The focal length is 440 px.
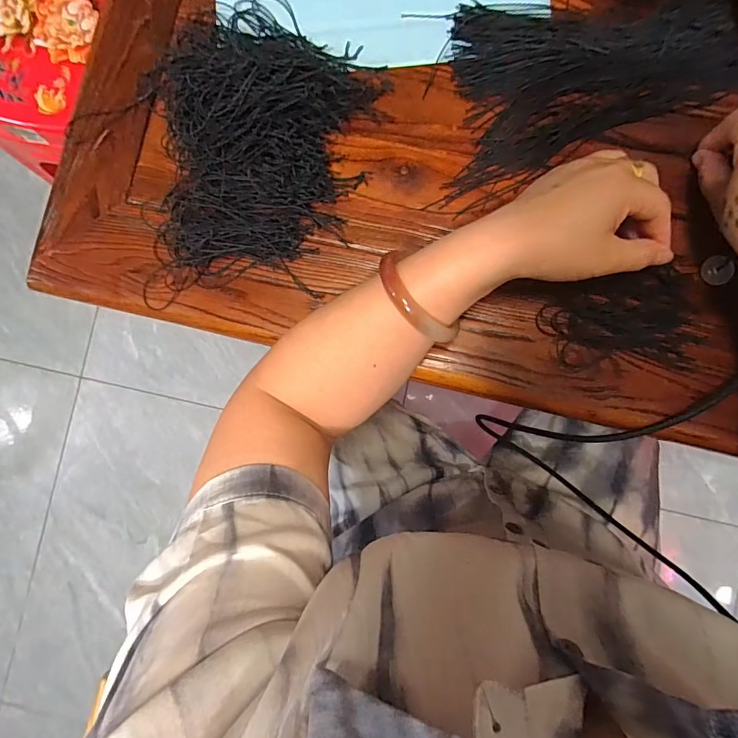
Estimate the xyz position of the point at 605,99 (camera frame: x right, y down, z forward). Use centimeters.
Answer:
(17.7, -20.2, 32.5)

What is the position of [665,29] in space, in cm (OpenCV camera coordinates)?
(22.0, -25.2, 32.0)

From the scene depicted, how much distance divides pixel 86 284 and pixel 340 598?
327 millimetres

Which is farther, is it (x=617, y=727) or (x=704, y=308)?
(x=704, y=308)

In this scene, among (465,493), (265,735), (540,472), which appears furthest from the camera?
(540,472)

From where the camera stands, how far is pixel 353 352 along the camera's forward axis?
0.904 feet

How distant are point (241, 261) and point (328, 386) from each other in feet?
0.47

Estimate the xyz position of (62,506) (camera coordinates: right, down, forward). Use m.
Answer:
(-0.756, 0.341, 1.119)

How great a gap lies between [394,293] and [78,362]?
1.14 meters

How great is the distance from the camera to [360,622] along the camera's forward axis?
194mm

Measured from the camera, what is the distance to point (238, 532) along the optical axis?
21.5cm

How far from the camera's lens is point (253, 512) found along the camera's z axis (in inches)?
8.95

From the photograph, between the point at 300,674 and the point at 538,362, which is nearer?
the point at 300,674

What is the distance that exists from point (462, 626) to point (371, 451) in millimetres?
321

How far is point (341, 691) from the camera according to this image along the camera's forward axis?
0.539 feet

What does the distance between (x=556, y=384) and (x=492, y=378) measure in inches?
1.82

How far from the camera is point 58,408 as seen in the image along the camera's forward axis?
113.4 cm

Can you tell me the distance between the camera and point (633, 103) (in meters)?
0.32

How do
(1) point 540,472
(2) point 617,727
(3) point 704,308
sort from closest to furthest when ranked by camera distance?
(2) point 617,727 → (3) point 704,308 → (1) point 540,472

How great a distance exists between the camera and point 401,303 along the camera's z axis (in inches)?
10.56

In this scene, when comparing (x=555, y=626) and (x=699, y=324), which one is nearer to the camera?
(x=555, y=626)

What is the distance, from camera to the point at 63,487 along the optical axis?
112.0cm

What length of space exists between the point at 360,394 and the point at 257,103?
21.3 centimetres
